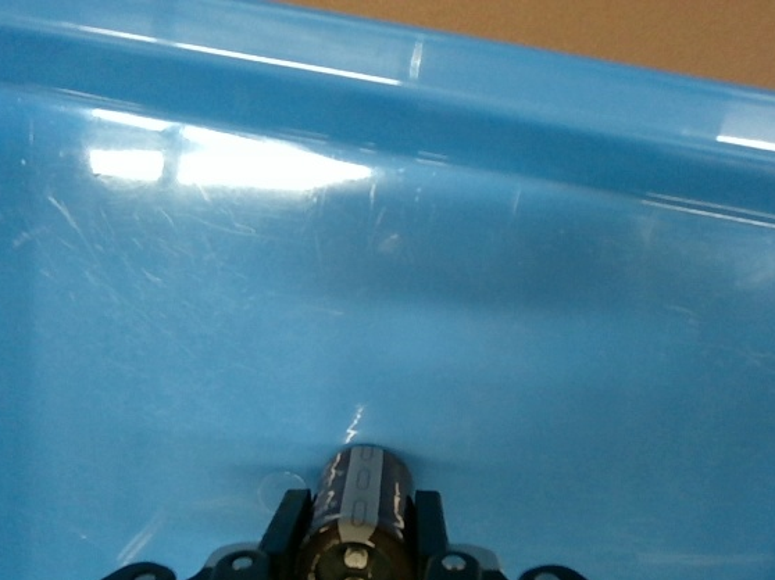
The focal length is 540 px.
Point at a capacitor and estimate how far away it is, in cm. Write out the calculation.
Location: (357, 551)
Endpoints: (307, 534), (413, 534)
Size in pixels = 413 − 307 = 106 px
Physical size ≈ 2.5 cm
Depth = focal length × physical size / size in pixels = 540 × 2.5 / 106 = 12.7 cm
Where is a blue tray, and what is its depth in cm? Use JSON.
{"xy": [259, 236], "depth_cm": 15.2}
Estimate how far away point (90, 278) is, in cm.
15.7
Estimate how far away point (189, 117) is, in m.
0.145
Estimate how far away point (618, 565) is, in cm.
17.2
